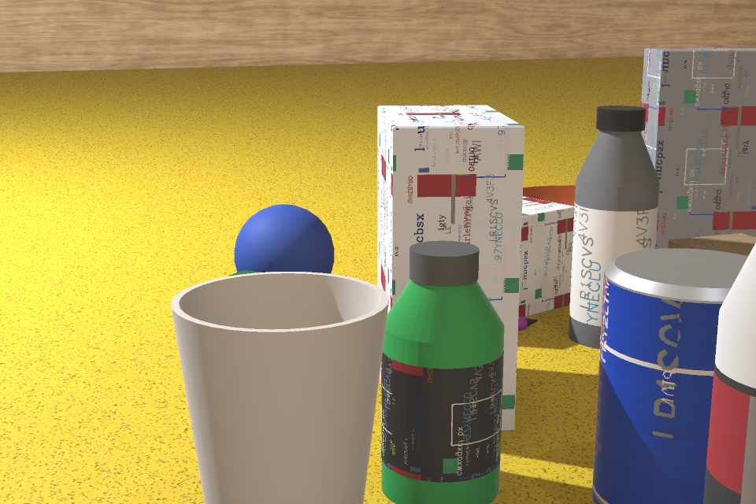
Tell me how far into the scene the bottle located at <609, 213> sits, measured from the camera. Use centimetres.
65.0cm
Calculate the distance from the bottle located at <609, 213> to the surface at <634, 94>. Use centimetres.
189.7cm
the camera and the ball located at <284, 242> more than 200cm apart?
no
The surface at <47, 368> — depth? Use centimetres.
63.5cm
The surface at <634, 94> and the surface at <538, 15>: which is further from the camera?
the surface at <538, 15>
